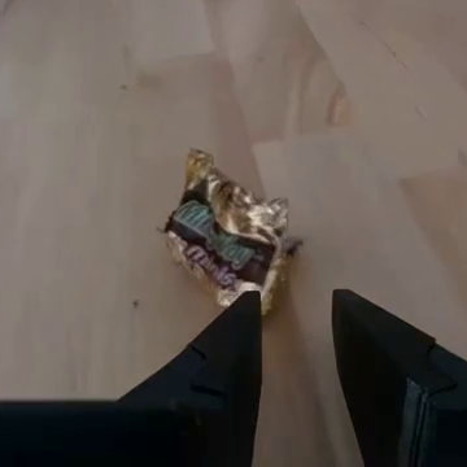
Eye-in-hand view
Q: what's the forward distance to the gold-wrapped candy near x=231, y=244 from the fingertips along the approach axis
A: About 1.7 cm.
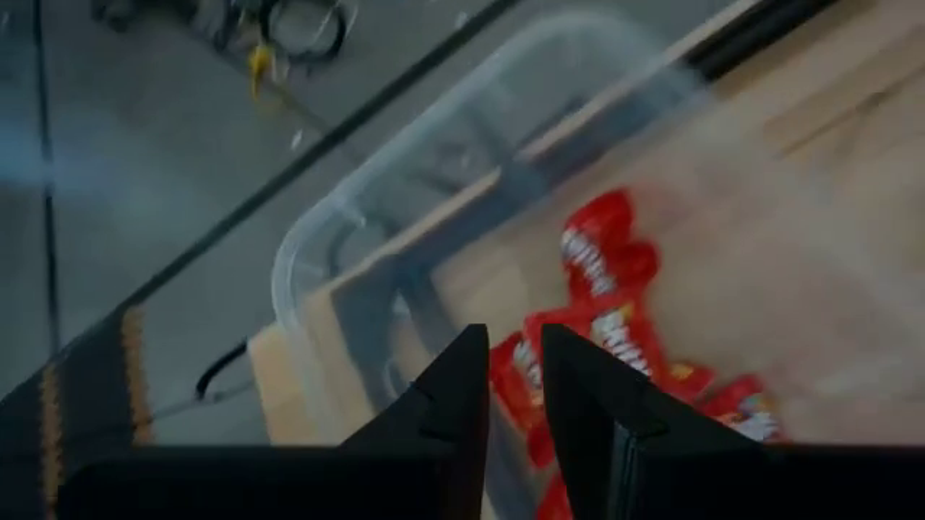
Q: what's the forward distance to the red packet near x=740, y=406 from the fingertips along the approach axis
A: About 10.7 cm.
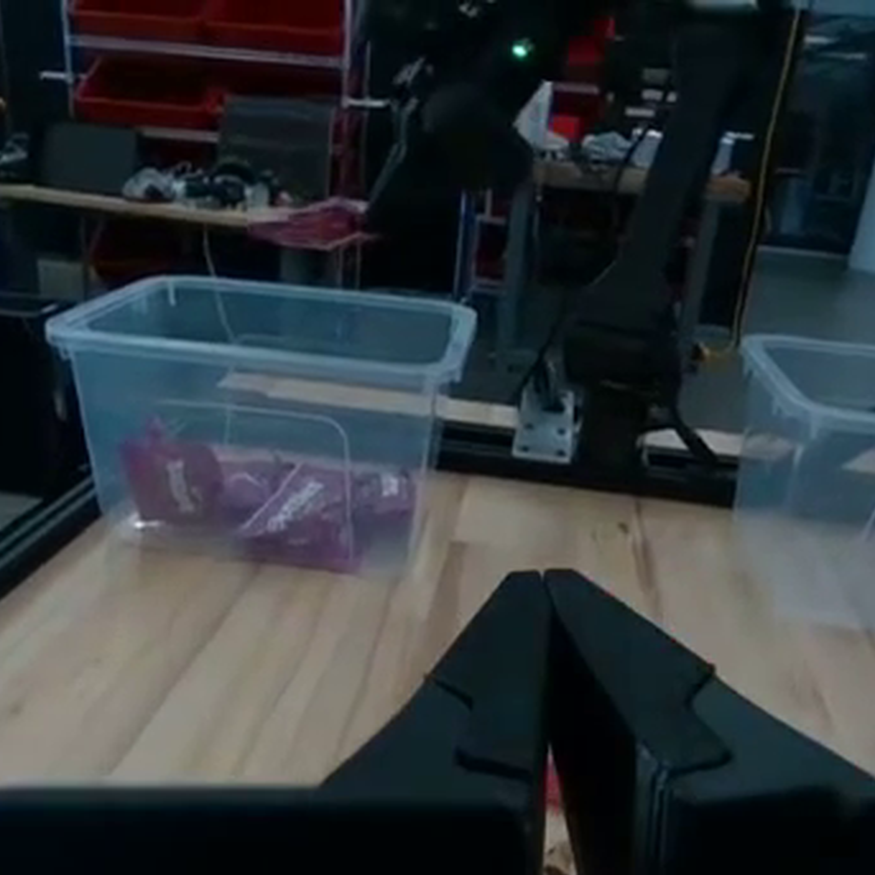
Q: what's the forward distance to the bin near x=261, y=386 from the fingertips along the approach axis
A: About 38.3 cm.
